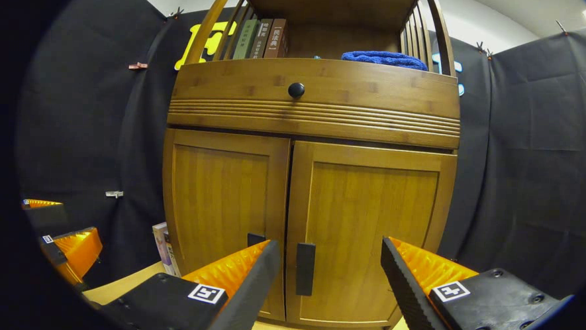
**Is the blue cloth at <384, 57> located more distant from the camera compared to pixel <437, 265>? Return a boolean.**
True

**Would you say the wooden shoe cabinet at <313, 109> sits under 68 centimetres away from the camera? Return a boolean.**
True

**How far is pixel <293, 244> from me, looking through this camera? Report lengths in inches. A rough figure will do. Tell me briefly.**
Pixel <293, 244> has a depth from the camera of 14 inches.

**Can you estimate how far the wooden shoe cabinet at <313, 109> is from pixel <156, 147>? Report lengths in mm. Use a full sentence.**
The distance separating pixel <156, 147> and the wooden shoe cabinet at <313, 109> is roughly 892 millimetres.

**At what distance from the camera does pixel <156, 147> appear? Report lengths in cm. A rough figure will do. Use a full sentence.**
Relative to the camera, pixel <156, 147> sits at a depth of 88 centimetres.

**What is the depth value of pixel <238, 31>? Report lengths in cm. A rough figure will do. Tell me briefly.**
Pixel <238, 31> lies at roughly 50 centimetres from the camera.

